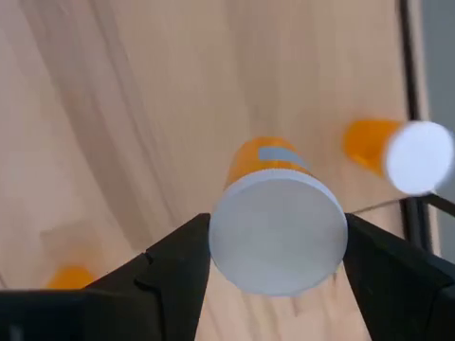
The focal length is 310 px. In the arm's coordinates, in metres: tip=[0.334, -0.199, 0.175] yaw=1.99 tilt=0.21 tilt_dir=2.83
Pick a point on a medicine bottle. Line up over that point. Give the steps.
Medicine bottle: pixel (276, 223)
Where the gripper would land: (279, 224)
Offset right in the image ≈ -0.004 m
Offset up in the image ≈ 0.006 m
Image right, in the arm's axes = (cos(yaw), sin(yaw)) = (cos(1.99), sin(1.99)) = (-0.407, 0.913)
Image up, in the arm's axes = (-sin(yaw), cos(yaw)) = (-0.913, -0.407)
Move = offset right × image right + offset up × image up = -0.004 × (-0.407, 0.913) + 0.006 × (-0.913, -0.407) = (-0.004, -0.006) m
Target = tip + move = (0.334, -0.199) + (-0.004, -0.006) = (0.330, -0.205) m
Length of the move = √((-0.004)² + (-0.006)²) = 0.007 m
Lined up already (within 0.02 m)? 0.007 < 0.02, so yes
